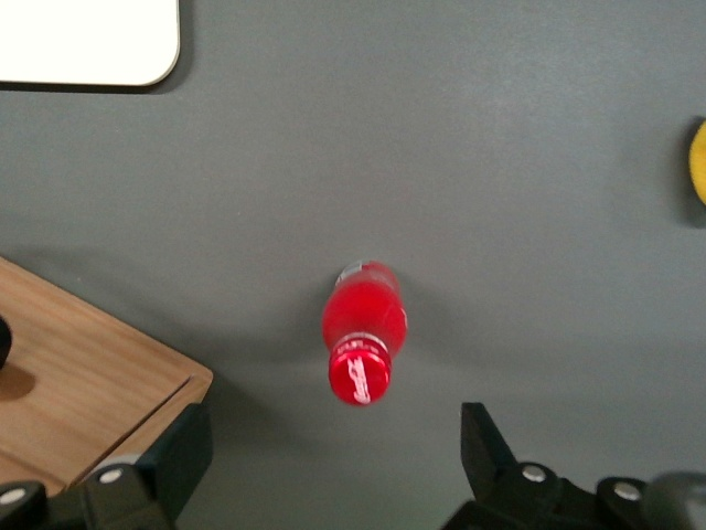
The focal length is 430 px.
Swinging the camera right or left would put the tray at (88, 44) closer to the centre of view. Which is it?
left
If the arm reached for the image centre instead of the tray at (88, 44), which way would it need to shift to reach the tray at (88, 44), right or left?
left
